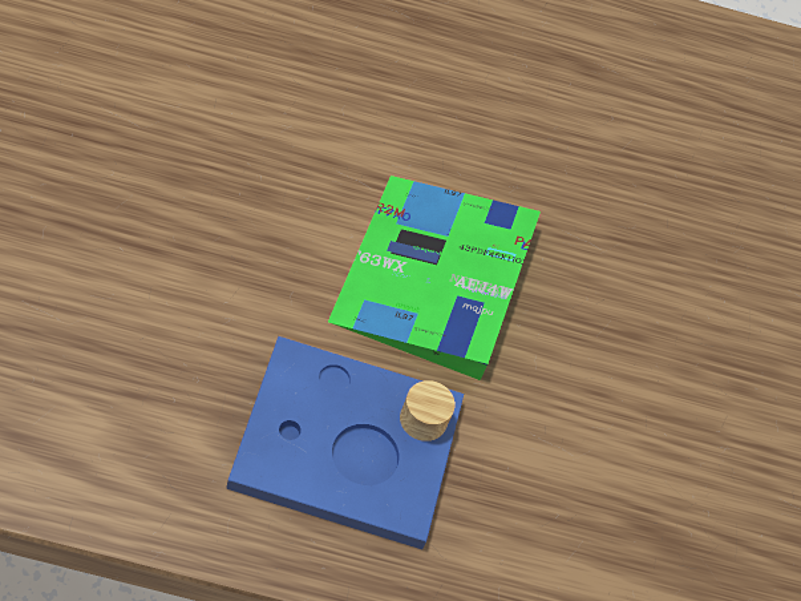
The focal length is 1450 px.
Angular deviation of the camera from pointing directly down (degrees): 34 degrees
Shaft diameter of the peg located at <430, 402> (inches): 1 inch
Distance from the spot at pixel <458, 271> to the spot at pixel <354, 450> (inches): 6 inches
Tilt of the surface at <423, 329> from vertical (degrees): 78 degrees
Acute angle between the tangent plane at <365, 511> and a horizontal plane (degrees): 0 degrees
